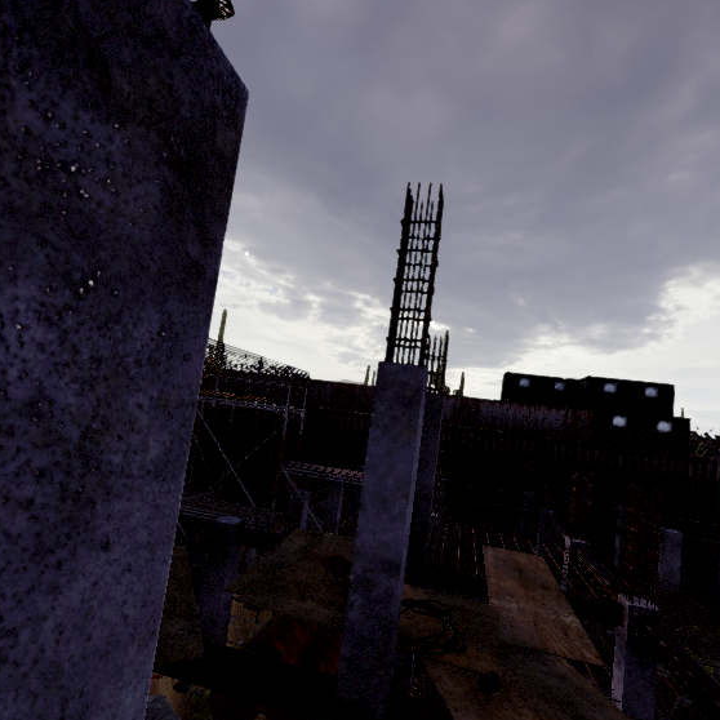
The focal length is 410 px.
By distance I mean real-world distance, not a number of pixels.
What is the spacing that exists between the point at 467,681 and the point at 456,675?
0.58ft

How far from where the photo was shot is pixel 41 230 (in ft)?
1.82

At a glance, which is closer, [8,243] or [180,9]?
[8,243]

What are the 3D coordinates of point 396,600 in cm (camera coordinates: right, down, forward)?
(45, 290, 481)

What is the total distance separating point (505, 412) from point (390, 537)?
27.5 metres

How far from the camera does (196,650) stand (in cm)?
548

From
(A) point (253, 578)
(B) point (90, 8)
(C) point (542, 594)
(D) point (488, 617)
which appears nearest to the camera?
(B) point (90, 8)

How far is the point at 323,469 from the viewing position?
1431 centimetres

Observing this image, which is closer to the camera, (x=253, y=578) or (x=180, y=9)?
(x=180, y=9)

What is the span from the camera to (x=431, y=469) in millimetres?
9749

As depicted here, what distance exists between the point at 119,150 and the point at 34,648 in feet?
2.39

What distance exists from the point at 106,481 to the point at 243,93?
842 mm

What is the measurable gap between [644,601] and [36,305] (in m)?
11.7

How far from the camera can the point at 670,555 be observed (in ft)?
53.7

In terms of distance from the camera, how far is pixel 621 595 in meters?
8.76

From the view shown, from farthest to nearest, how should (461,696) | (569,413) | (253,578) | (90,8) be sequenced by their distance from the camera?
(569,413), (253,578), (461,696), (90,8)

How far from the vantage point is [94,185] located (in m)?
0.62

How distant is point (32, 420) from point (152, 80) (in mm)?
559

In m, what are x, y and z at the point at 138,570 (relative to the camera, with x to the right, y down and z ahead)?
(-0.40, 0.39, 0.76)

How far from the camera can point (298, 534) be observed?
1091 cm

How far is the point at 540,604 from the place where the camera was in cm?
807

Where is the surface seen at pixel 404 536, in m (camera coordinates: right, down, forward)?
(0.55, 2.16, 4.91)

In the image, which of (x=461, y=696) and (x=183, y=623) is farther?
(x=183, y=623)
